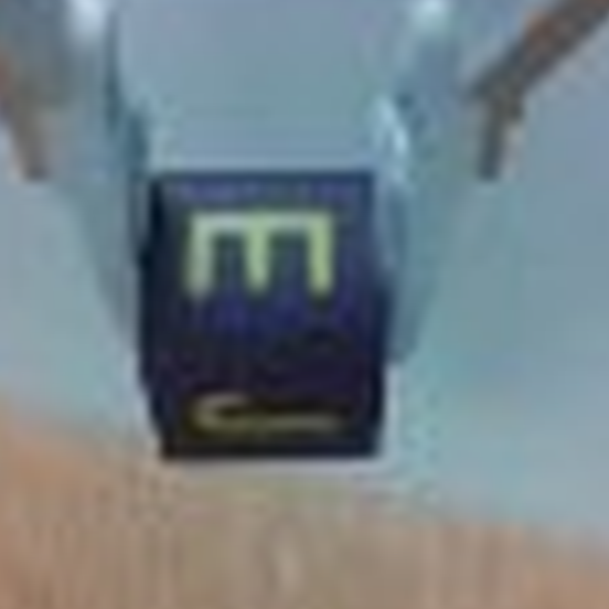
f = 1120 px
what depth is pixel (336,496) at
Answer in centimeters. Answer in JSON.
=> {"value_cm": 38.8}
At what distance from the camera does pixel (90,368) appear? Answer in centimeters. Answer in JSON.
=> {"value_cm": 39.6}
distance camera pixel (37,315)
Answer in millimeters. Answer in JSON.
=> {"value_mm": 389}
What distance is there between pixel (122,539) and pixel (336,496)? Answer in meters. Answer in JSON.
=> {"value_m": 0.073}
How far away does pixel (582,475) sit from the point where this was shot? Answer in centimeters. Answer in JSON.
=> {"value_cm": 36.7}
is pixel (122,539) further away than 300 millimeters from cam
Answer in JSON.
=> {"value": true}
